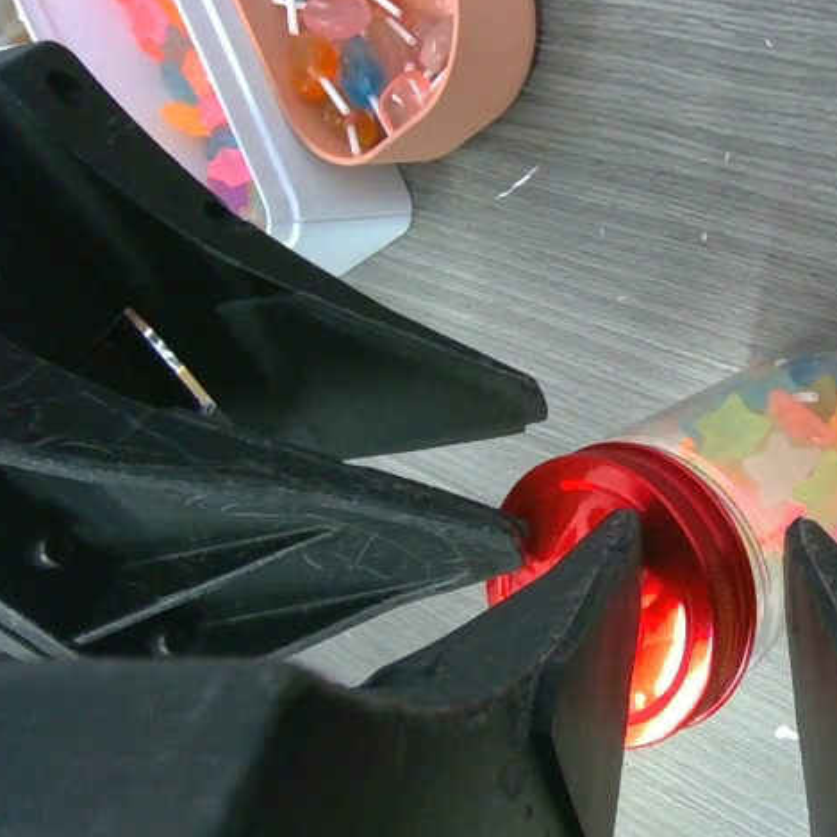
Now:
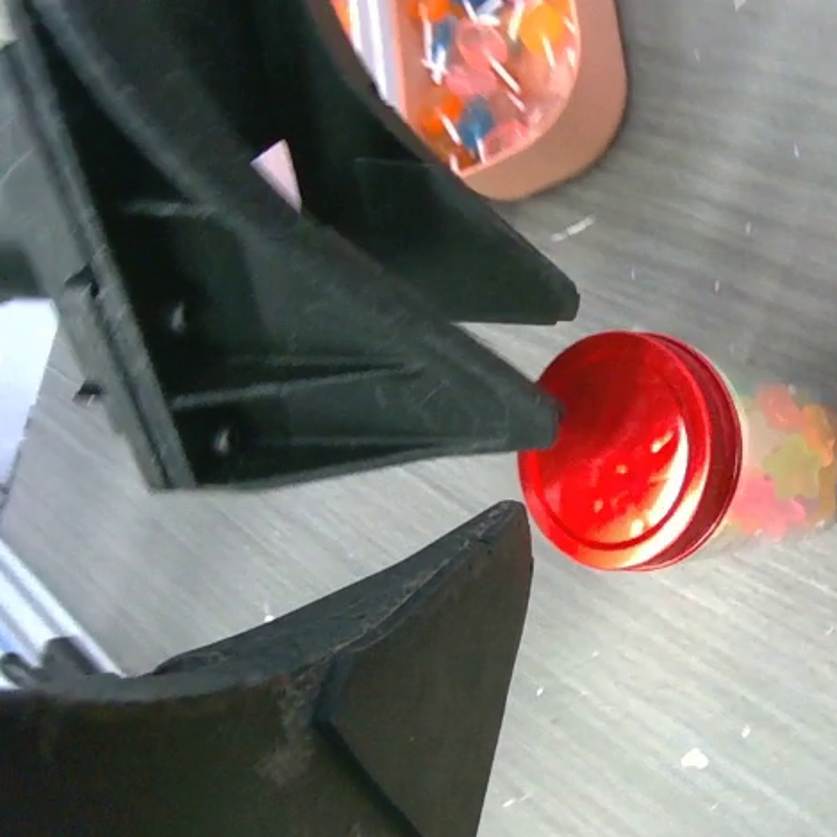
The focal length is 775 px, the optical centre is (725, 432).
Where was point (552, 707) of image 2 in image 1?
hidden
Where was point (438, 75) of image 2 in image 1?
[293, 13]
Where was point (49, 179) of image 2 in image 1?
out of view
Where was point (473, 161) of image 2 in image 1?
[376, 130]
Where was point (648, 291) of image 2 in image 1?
[624, 250]
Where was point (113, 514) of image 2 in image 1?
hidden
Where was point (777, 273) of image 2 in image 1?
[774, 212]
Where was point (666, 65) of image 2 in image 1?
out of view
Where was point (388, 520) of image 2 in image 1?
hidden
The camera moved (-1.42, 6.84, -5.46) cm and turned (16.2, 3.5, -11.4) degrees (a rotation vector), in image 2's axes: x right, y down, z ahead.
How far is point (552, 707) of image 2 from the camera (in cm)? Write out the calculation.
Same point in image 1: hidden, so can't triangulate
Depth by eye ≈ 35.2 cm
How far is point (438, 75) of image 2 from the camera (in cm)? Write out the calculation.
Same point in image 1: (293, 13)
Lens distortion: small
With the camera's turn undone = (293, 13) rotated by (-16.2, -3.5, 11.4) degrees = (348, 183)
Disparity in y = 183 − 75 = 108 px
Pixels from centre = 183 − 432 = -249 px
Depth = (focal length × move down − pixels from centre × move ahead) / disparity = (775 × 6.84 − (-249) × (-5.46)) / 108 = (5301 − 1359.54) / 108 = 3941.46 / 108 = 36.5 cm
